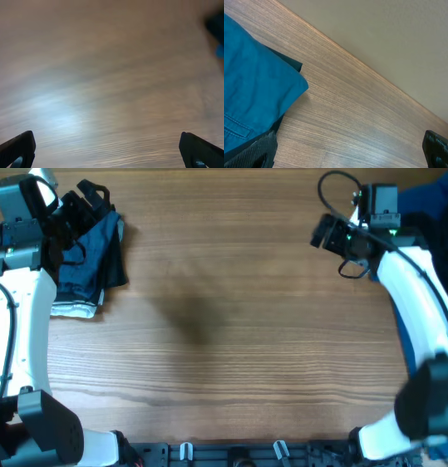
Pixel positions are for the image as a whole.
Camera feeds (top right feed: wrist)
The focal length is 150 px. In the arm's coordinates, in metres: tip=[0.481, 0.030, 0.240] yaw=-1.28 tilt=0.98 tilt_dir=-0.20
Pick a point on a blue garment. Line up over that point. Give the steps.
Blue garment: at (239, 84)
Spot straight below the gripper: (275, 140)
Error right in the image ≈ -0.073 m
Error up in the image ≈ 0.072 m
Image right, in the arm's axes = (cos(yaw), sin(yaw)) = (cos(-1.28), sin(-1.28)) = (0.287, -0.958)
Image up, in the arm's axes = (-sin(yaw), cos(yaw)) = (0.958, 0.287)
Move = error right * image right + error up * image up = -0.073 * (0.287, -0.958) + 0.072 * (0.958, 0.287) = (0.048, 0.091) m
New position = tip + move = (0.481, 0.030) + (0.048, 0.091) = (0.529, 0.121) m
Length of the move = sqrt(0.048^2 + 0.091^2) = 0.103 m
Lined up before moving (within 0.02 m)? 0.103 >= 0.02, so no
